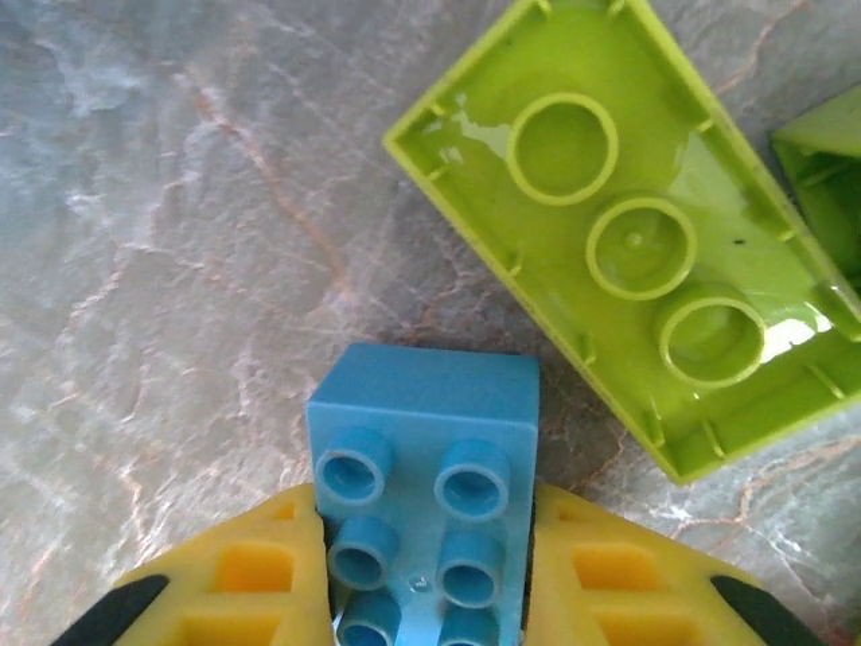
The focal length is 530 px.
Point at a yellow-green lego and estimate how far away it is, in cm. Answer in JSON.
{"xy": [575, 148], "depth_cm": 6.5}
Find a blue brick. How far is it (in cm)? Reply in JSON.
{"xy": [425, 434], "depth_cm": 7.2}
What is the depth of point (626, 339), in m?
0.07
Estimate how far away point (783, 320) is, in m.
0.07
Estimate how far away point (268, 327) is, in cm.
9.7
